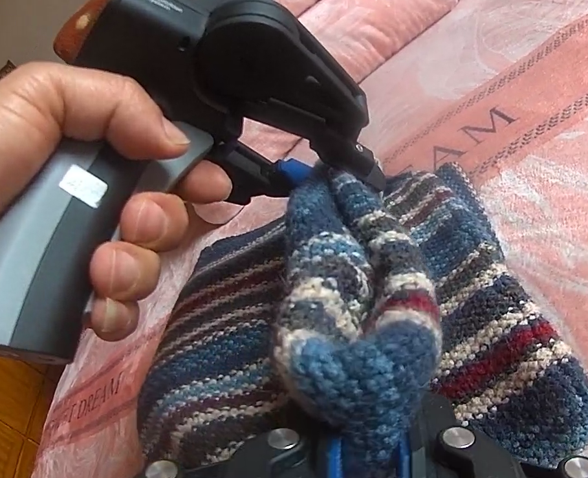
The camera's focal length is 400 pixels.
what's the gap in depth from the spot at pixel (554, 401) to the spot at pixel (177, 57)
A: 2.9 centimetres
B: 1.4 centimetres
Answer:
A
what's the gap in depth from the spot at pixel (116, 239) to the spot at pixel (367, 169)
A: 10.2 centimetres
B: 22.3 centimetres
Answer:
A
what's the gap in depth from the spot at pixel (103, 167) to the spot at pixel (587, 297)
Answer:
2.7 centimetres
